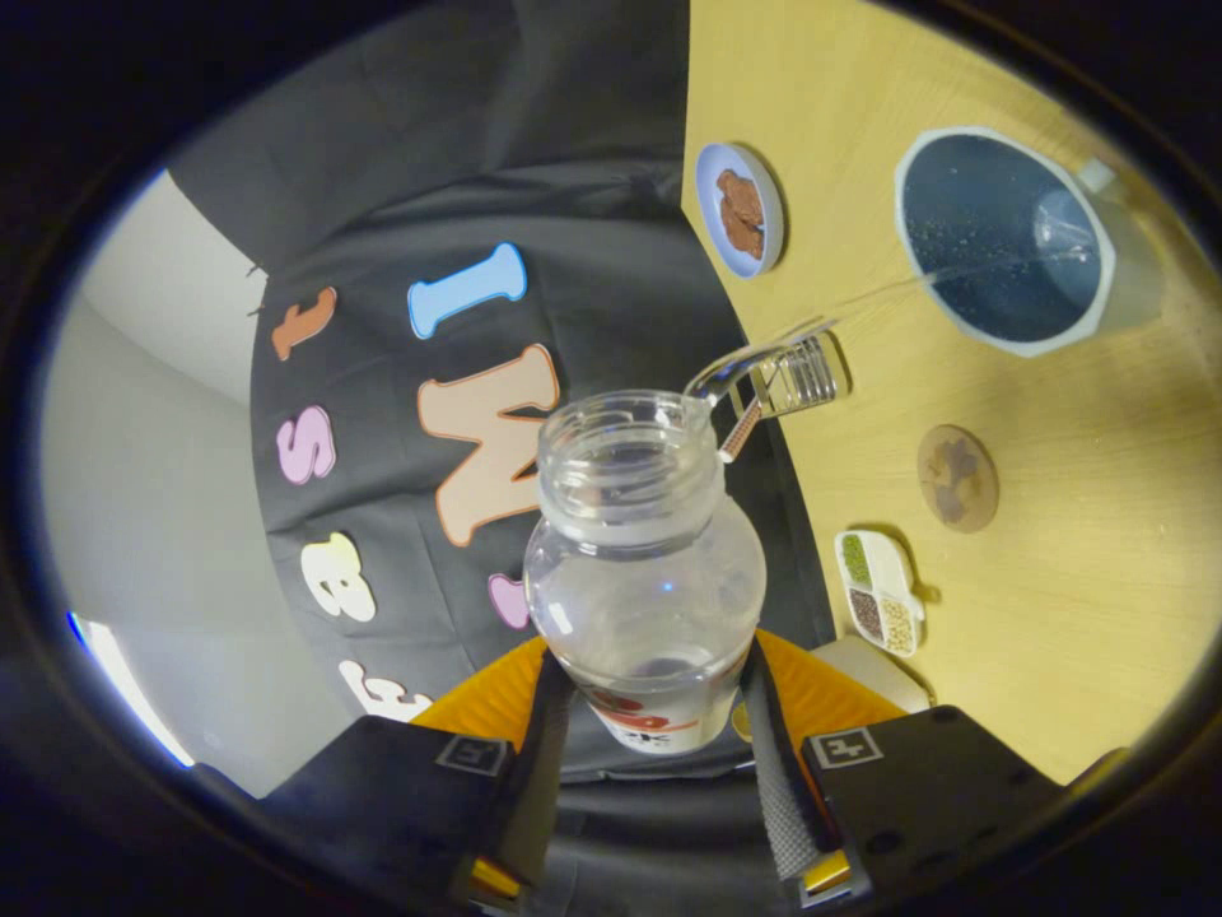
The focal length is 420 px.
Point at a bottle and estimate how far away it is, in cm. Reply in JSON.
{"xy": [646, 573], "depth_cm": 8.9}
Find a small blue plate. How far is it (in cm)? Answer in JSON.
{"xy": [738, 210], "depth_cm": 39.7}
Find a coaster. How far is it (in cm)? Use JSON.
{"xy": [957, 478], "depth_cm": 24.3}
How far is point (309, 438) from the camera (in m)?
0.759
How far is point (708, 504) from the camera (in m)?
0.088
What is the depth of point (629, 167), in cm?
72.8
